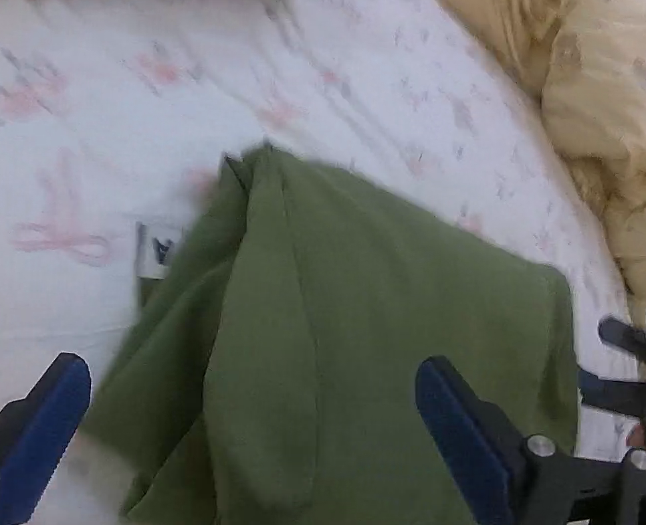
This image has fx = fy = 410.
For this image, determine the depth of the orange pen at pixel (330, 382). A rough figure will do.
no orange pen in this image
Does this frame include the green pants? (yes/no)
yes
